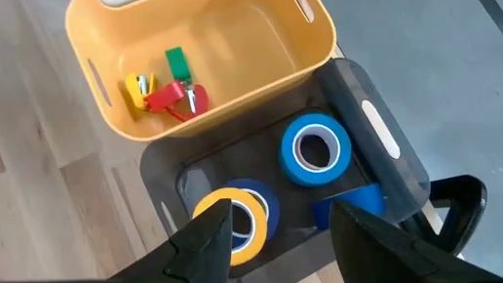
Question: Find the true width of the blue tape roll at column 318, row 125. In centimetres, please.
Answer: About 6.4 centimetres

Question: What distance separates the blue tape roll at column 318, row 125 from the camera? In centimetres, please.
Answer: About 27.7 centimetres

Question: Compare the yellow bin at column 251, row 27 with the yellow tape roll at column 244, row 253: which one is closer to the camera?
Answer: The yellow tape roll

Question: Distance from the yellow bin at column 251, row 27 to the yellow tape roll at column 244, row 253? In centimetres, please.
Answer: About 23.8 centimetres

